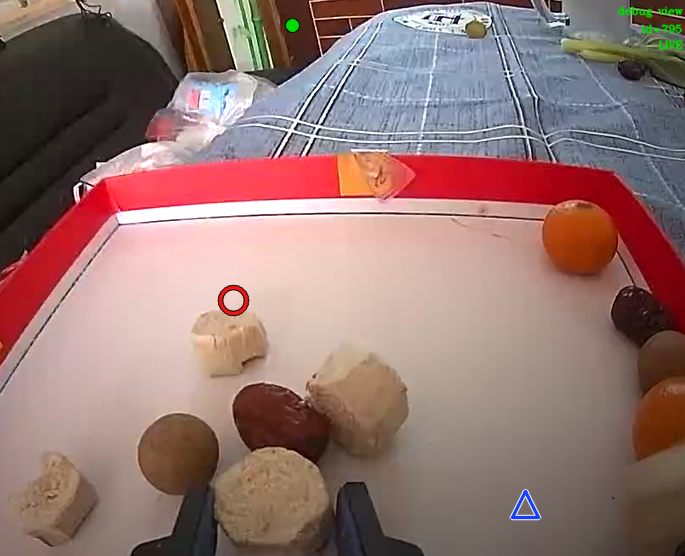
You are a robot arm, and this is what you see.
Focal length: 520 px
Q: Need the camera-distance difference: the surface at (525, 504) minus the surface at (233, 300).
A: About -7.9 centimetres.
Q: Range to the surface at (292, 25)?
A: About 126.4 centimetres.
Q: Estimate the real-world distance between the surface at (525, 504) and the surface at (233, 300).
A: About 13.1 centimetres.
